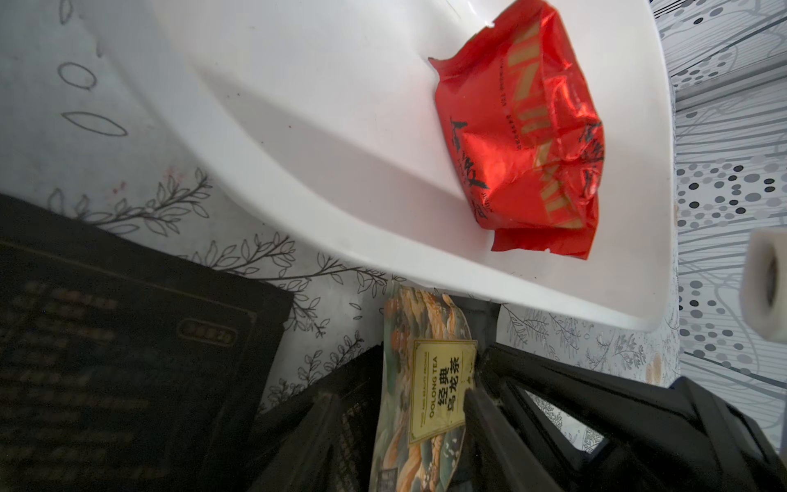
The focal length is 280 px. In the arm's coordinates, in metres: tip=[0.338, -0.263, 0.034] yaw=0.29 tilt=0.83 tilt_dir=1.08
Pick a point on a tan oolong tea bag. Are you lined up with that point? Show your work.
Tan oolong tea bag: pixel (425, 384)
Going straight down, the gripper lands at: (381, 394)
Offset right in the picture ≈ 0.022 m
Offset up in the picture ≈ -0.001 m
Picture right, in the arm's axes = (cos(yaw), sin(yaw)) = (cos(0.29), sin(0.29)) = (0.958, 0.286)
Picture up, in the arm's axes = (-sin(yaw), cos(yaw)) = (-0.286, 0.958)
Move = offset right * picture right + offset up * picture up = 0.022 * (0.958, 0.286) + (-0.001) * (-0.286, 0.958) = (0.021, 0.005) m
Goal = tip + move = (0.338, -0.263) + (0.021, 0.005) = (0.359, -0.258) m
Distance to move = sqrt(0.021^2 + 0.005^2) = 0.022 m
Lined up (within 0.02 m)? 0.022 >= 0.02, so no
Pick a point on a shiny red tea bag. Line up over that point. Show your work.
Shiny red tea bag: pixel (523, 140)
Going straight down, the gripper lands at: (381, 394)
Offset right in the picture ≈ 0.045 m
Offset up in the picture ≈ 0.092 m
Picture right, in the arm's axes = (cos(yaw), sin(yaw)) = (cos(0.29), sin(0.29)) = (0.958, 0.286)
Picture up, in the arm's axes = (-sin(yaw), cos(yaw)) = (-0.286, 0.958)
Move = offset right * picture right + offset up * picture up = 0.045 * (0.958, 0.286) + 0.092 * (-0.286, 0.958) = (0.017, 0.101) m
Goal = tip + move = (0.338, -0.263) + (0.017, 0.101) = (0.355, -0.162) m
Distance to move = sqrt(0.017^2 + 0.101^2) = 0.102 m
Already lined up (within 0.02 m)? 0.102 >= 0.02, so no
